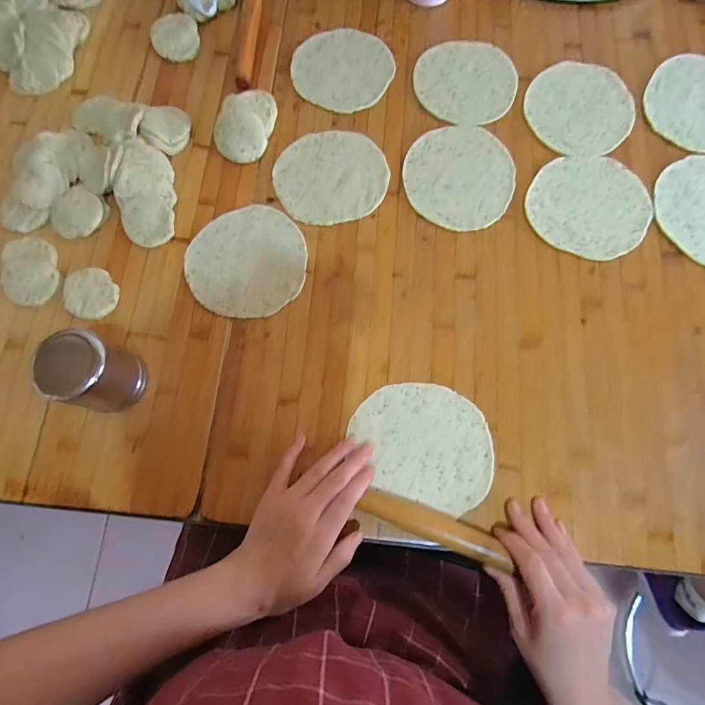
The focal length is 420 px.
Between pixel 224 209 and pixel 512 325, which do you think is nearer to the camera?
pixel 512 325

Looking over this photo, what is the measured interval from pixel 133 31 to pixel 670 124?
2.313 feet

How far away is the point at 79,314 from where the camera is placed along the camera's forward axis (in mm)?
459

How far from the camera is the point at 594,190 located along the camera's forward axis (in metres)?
0.475

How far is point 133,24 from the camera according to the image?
57.3cm

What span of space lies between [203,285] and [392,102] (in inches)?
12.91

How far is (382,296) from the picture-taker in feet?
1.484

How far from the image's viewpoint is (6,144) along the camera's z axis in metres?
0.524

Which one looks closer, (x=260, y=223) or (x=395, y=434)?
(x=395, y=434)

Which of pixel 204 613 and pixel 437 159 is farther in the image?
pixel 437 159

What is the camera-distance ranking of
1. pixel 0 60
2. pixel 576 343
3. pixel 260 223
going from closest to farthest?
pixel 576 343 → pixel 260 223 → pixel 0 60

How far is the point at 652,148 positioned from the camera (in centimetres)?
49.0

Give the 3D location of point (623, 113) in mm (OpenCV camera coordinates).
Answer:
(327, -288, 502)

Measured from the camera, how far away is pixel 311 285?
1.509 feet

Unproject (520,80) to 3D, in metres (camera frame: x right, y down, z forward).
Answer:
(0.211, -0.342, 0.524)

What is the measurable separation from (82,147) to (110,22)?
218 mm

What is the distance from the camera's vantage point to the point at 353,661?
25.7 cm

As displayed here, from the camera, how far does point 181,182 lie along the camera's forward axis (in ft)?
1.642

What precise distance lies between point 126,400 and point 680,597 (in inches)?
36.59

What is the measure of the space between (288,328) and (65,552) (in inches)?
39.10

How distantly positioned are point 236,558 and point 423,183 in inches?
17.15

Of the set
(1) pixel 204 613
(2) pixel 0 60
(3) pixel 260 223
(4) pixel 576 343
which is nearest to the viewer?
(1) pixel 204 613

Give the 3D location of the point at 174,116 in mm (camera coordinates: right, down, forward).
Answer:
(-221, -293, 516)
